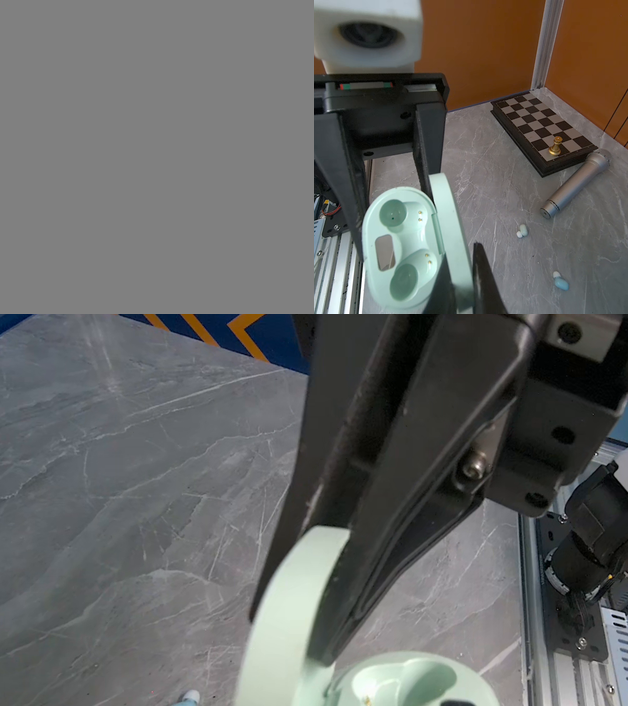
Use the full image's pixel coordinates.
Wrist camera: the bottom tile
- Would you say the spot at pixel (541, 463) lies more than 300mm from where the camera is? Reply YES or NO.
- NO
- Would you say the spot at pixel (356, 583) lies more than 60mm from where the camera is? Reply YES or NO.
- YES
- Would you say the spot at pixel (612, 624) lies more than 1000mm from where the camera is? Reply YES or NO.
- NO
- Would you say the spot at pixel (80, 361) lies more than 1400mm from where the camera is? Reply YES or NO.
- NO
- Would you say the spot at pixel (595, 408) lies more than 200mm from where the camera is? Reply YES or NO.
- NO
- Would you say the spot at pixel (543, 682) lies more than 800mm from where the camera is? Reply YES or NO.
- NO
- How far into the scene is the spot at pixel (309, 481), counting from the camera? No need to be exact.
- about 96mm
